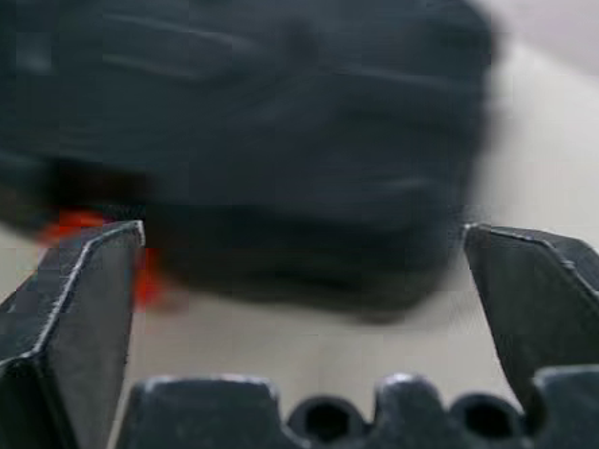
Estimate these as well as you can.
[request] What's the depth of the latch near [88, 233] in this frame? (in cm) No need to be exact.
[reply] about 8 cm
[request] Which object has the greater depth, point [96, 252] or point [234, 413]?
[reply] point [96, 252]
[request] how far away is point [126, 224] from the camera in this shot
(in cm) No need to be exact.
[reply] about 9 cm
[request] Next: point [538, 268] or point [47, 331], which is closer to the camera?
[reply] point [47, 331]
[request] is point [51, 318] further away than 4.3 cm from cam
Write 1 for yes and 0 for no.
[reply] 1
[request] How much distance separates the camera from point [582, 259]? (in cm) No need to be exact.
[reply] about 8 cm
[request] Tell me how far it is between point [51, 318] and point [538, 268]. (in cm) No need to be exact.
[reply] about 7 cm
[request] What's the spatial distance between point [47, 331] and point [126, 224]? (in cm) No need to be exact.
[reply] about 4 cm
